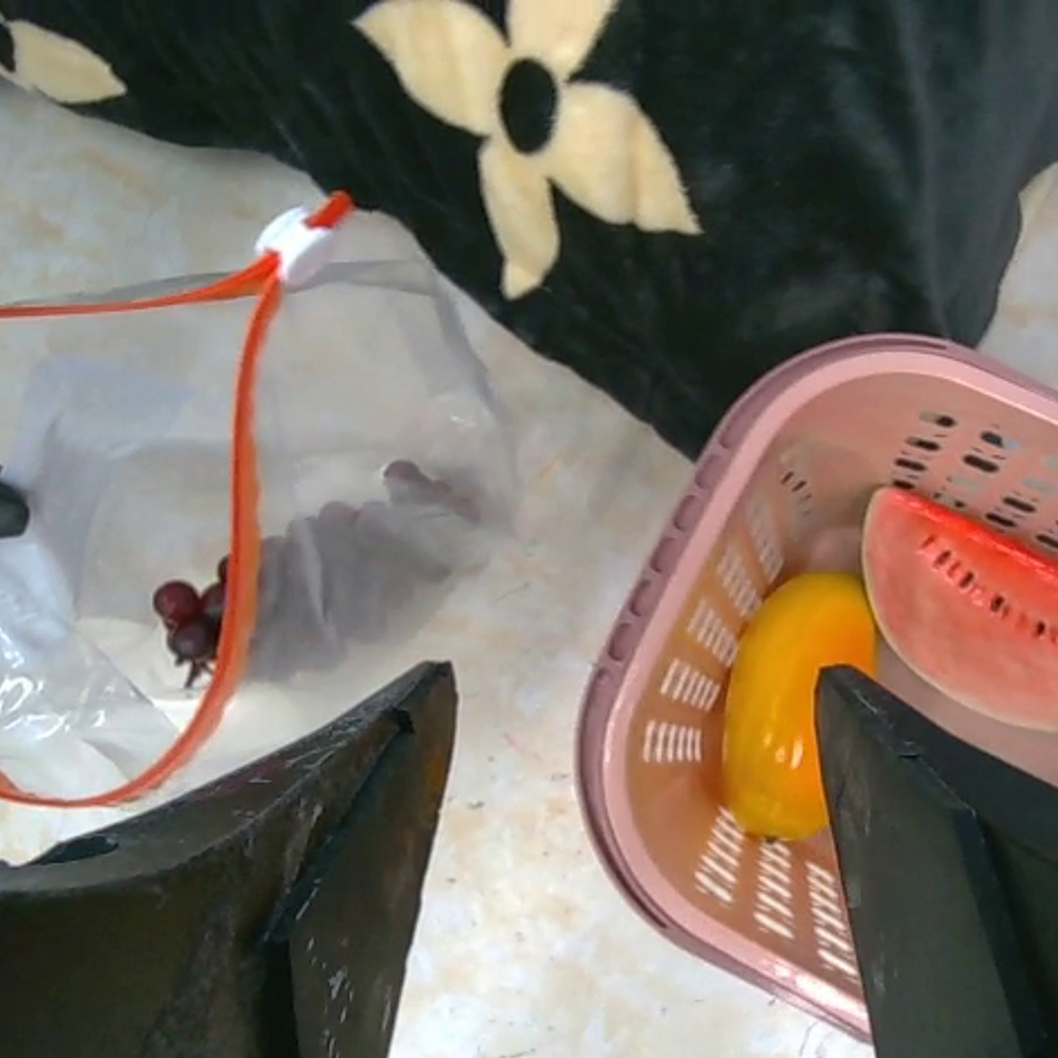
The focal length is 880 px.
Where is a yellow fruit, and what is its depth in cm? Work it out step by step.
Location: (810, 626)
Edges: (753, 835), (831, 575)
Size in pixels = sqrt((831 - 753)^2 + (835 - 575)^2) = 271 px
True size ≈ 11.6 cm
Distance = focal length * true size / size in pixels = 880 * 11.6 / 271 = 37.7 cm
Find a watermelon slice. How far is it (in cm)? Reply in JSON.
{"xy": [1021, 637], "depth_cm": 35.7}
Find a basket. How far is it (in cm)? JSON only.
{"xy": [911, 413], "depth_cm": 30.5}
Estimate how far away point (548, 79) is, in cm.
32.5
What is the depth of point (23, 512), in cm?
24.3
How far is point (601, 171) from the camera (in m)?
0.33
